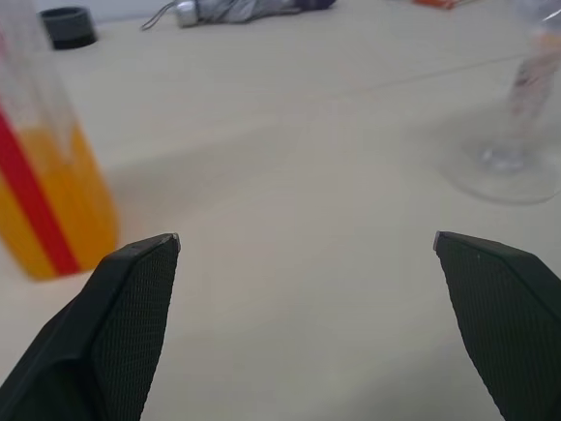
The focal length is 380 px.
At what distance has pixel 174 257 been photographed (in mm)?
102

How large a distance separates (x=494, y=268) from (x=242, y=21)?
53.0 centimetres

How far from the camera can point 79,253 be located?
180 millimetres

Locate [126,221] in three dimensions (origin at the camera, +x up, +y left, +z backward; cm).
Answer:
(-0.6, 8.7, -21.6)

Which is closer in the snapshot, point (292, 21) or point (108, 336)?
point (108, 336)

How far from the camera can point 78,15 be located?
1.541 ft

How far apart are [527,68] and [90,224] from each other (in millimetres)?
229

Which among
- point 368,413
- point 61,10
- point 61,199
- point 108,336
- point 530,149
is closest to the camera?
point 108,336

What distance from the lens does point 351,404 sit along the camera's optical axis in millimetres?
128

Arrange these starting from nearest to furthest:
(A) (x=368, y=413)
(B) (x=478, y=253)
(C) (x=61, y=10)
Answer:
(B) (x=478, y=253) → (A) (x=368, y=413) → (C) (x=61, y=10)

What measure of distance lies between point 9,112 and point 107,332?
0.113 meters

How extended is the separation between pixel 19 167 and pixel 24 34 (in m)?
0.049

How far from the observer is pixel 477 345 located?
0.083 m

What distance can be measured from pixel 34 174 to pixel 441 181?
209 millimetres

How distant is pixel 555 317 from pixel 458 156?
0.678ft

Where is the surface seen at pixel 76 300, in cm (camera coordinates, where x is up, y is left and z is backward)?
(-1.5, 3.5, -6.5)

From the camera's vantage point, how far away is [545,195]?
0.214m

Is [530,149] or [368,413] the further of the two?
[530,149]

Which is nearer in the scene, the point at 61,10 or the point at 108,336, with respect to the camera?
the point at 108,336

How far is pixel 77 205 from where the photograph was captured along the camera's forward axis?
16.7 cm

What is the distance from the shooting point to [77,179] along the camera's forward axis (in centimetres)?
16.4

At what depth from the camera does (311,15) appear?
552 mm

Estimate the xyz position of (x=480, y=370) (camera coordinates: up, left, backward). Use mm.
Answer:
(-35, -43, -82)
